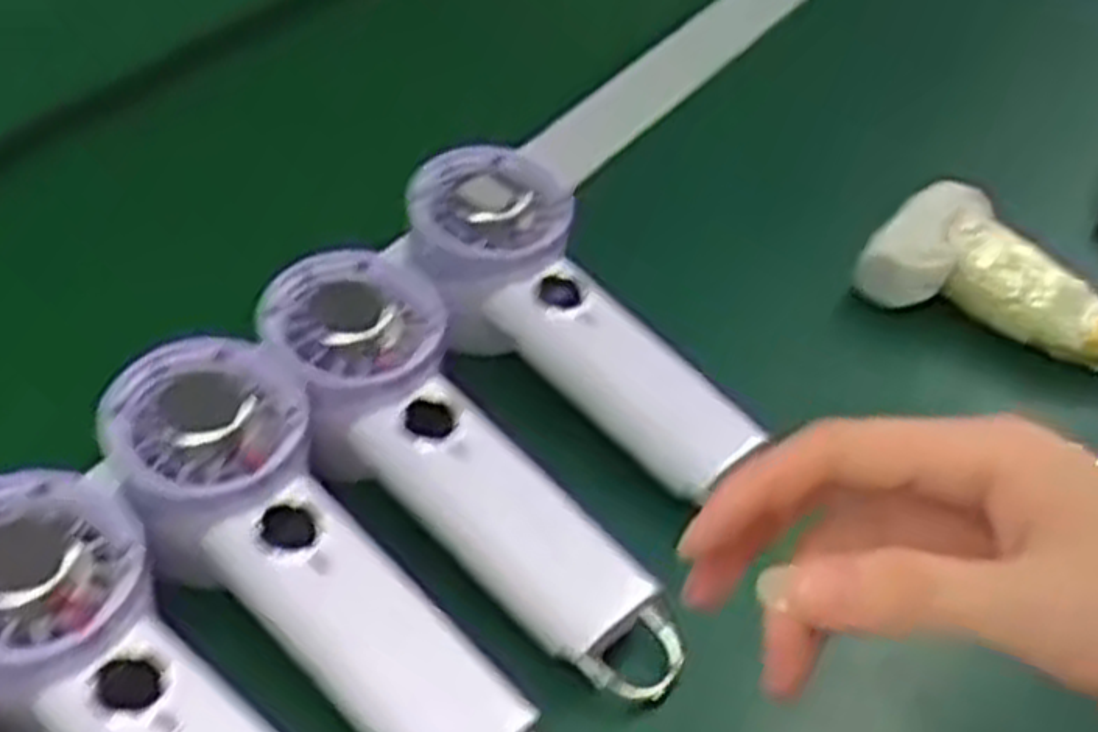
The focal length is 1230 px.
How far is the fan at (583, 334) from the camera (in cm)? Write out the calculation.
Edges: (426, 161), (702, 503)
Actual size ≈ 17.1 cm
Size in pixels = sqrt((702 - 426)^2 + (503 - 161)^2) = 439 px
Depth = focal length * actual size / size in pixels = 1230 * 17.1 / 439 = 47.9 cm
